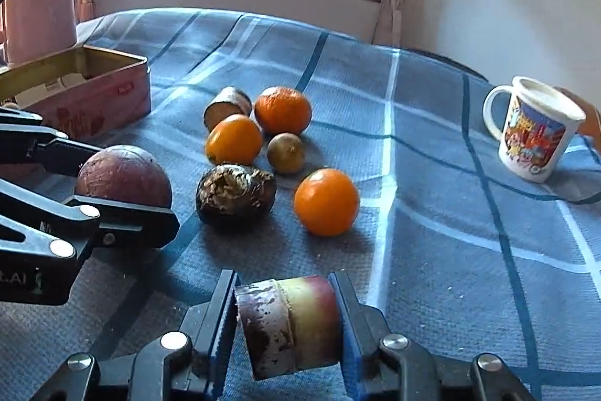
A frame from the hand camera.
<question>Which has more distance from the camera: the cartoon mug or the dark brown fruit @ column 127, row 173?</question>
<answer>the cartoon mug</answer>
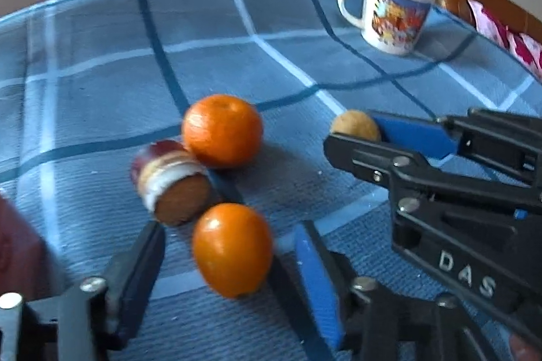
<question>Which has more distance from the camera: the smaller orange fruit @ column 230, row 238 or the big mandarin @ column 222, row 129?</question>
<answer>the big mandarin</answer>
